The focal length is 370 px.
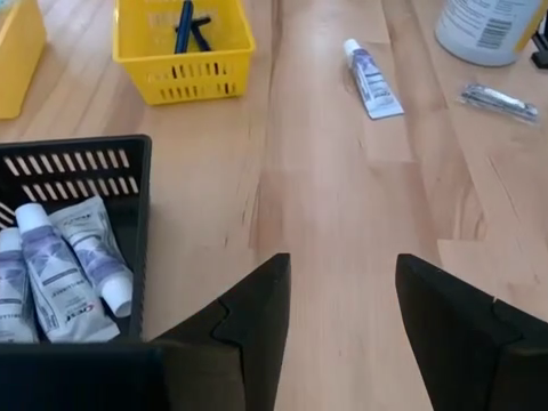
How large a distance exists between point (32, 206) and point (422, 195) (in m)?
0.282

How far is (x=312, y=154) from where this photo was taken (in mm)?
322

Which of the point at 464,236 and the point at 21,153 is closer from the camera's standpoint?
the point at 21,153

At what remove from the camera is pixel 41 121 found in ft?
1.115

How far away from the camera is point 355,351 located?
0.744ft

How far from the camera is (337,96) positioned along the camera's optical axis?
36.9 cm

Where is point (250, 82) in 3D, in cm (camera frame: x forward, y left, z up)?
(37.8, 2.2, 12.4)

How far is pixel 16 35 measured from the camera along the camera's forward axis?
1.101 ft

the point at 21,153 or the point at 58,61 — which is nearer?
the point at 21,153

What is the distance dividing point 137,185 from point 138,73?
0.101 metres

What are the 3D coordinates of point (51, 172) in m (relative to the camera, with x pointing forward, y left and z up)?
(0.266, 0.150, 0.022)

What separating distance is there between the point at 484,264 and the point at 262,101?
24.5 cm

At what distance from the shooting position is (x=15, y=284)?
0.227m

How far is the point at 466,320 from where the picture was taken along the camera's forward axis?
2.52 inches

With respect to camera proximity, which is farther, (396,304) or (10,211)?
(10,211)

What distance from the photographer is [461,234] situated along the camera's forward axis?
276 millimetres

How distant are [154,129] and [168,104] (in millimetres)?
34
